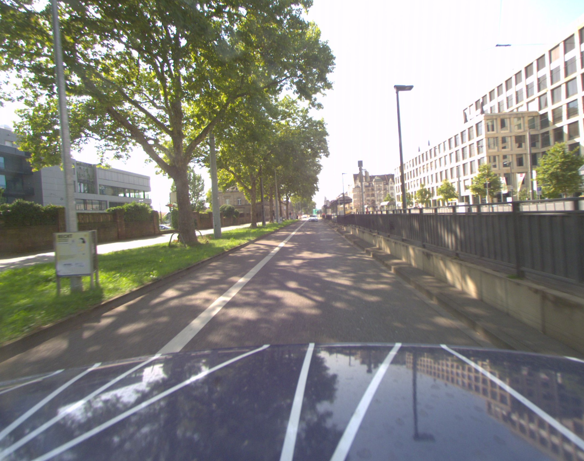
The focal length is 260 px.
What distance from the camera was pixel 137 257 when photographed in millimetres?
11279

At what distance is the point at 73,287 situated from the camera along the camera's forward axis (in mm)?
6690

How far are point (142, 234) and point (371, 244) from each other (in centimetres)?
2187

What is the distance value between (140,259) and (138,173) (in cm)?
7852

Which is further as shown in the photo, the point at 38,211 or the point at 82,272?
the point at 38,211

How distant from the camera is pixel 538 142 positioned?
4668cm

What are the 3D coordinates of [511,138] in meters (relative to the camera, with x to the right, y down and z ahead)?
(44.43, -18.52, 47.12)

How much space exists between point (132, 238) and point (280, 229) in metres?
13.0

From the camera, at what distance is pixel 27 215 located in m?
15.4

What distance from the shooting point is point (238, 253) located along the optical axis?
11875mm

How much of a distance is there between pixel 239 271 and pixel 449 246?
5.78 metres

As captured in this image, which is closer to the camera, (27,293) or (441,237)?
(441,237)

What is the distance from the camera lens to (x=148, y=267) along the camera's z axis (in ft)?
27.7

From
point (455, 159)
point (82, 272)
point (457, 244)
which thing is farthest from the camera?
point (455, 159)

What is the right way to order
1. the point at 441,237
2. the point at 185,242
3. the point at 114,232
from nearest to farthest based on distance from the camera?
1. the point at 441,237
2. the point at 185,242
3. the point at 114,232

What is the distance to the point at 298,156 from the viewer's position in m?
25.4

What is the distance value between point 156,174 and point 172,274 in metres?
24.1

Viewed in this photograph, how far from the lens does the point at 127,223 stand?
22837mm

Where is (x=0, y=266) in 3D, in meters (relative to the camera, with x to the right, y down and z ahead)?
(-11.58, 1.40, 11.37)

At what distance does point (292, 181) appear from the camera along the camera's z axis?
49427mm

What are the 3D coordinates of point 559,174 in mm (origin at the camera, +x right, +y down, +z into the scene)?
(29904, -6230, 25778)

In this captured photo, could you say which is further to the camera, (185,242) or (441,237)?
(185,242)

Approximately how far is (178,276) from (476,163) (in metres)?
63.0
